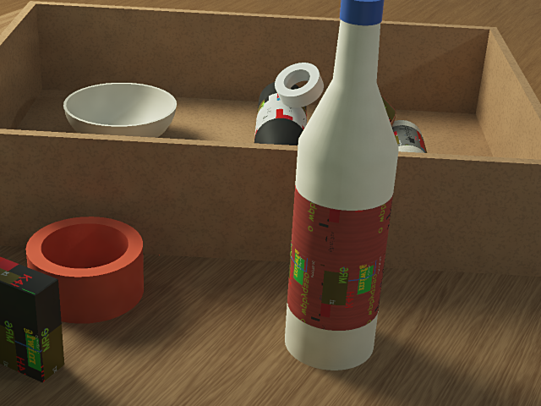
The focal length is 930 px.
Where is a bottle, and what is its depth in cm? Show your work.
Location: (342, 205)
Edge pixels: (296, 178), (393, 189)
Size in the image = √((393 − 296)² + (189 − 178)²) = 98 px
True size ≈ 7.4 cm
Distance from the camera = focal length × true size ÷ size in the image = 930 × 7.4 ÷ 98 = 70.2 cm
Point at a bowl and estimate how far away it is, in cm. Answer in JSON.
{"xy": [120, 110], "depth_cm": 115.5}
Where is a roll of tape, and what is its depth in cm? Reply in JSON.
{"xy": [90, 250], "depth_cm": 86.8}
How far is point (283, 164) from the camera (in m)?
0.852
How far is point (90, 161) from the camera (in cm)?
85.6
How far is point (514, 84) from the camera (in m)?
1.045
